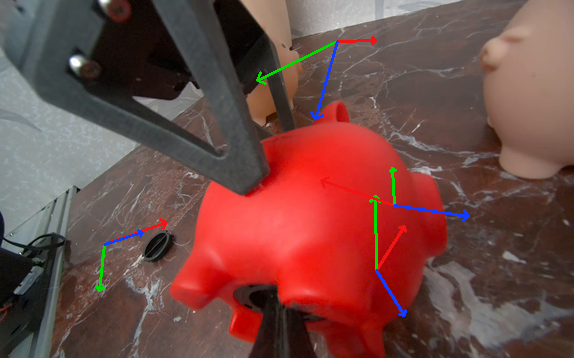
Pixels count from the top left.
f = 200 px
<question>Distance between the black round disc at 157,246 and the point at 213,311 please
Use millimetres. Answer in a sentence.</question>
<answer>The segment joining the black round disc at 157,246 and the point at 213,311 has a length of 116 millimetres.</answer>
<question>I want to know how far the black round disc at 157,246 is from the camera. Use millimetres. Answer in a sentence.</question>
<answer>The black round disc at 157,246 is at a depth of 231 millimetres.</answer>
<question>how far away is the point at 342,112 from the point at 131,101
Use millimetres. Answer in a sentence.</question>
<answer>The point at 342,112 lies at a distance from the point at 131,101 of about 105 millimetres.</answer>
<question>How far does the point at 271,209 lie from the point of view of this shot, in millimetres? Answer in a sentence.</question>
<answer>The camera is separated from the point at 271,209 by 74 millimetres.</answer>
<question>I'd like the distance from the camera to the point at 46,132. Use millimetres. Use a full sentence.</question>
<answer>The camera's distance to the point at 46,132 comes out to 471 millimetres.</answer>
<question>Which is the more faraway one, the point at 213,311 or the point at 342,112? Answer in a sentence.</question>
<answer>Measured from the camera, the farther of the point at 213,311 and the point at 342,112 is the point at 213,311.</answer>
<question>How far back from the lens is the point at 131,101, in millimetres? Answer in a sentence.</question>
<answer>The distance between the lens and the point at 131,101 is 76 millimetres.</answer>
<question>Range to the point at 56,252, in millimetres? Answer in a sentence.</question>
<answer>The point at 56,252 appears at a camera distance of 318 millimetres.</answer>
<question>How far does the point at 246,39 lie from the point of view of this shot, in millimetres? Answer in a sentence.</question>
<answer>The camera is separated from the point at 246,39 by 133 millimetres.</answer>
